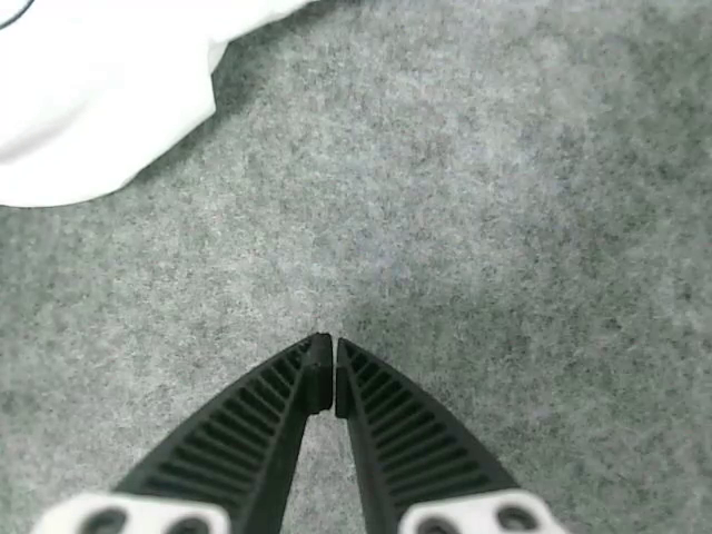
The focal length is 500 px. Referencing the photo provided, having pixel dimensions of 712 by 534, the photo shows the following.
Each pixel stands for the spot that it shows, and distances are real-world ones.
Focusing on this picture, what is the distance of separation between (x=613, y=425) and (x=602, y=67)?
0.096 metres

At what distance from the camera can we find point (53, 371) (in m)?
0.147

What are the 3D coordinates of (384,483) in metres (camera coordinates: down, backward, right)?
(0.035, -0.081, 0.003)

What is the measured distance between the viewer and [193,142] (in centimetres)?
14.9

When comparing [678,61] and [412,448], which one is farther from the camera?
[678,61]

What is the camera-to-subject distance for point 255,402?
0.102 m

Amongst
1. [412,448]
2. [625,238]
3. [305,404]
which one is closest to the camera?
[412,448]

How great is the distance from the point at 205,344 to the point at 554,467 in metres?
0.100

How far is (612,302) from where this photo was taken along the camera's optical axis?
0.132 metres

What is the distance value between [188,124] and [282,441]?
0.307 feet

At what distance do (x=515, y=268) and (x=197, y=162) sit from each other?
0.316ft

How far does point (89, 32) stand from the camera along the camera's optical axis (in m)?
0.147

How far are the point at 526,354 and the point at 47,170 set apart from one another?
0.476 feet

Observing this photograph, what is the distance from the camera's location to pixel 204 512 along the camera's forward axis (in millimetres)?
68

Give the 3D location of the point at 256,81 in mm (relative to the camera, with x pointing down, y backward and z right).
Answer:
(-55, -149, -33)

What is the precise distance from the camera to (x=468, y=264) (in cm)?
13.7

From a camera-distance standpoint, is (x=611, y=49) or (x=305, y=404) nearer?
(x=305, y=404)

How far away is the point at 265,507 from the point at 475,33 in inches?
5.15

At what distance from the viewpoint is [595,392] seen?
0.130m

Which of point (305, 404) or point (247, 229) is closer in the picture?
point (305, 404)

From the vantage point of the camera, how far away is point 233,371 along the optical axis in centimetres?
14.1

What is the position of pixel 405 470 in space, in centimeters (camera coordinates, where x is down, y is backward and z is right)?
(3.4, -8.4, 0.6)

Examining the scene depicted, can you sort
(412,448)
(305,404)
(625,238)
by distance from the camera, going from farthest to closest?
(625,238), (305,404), (412,448)
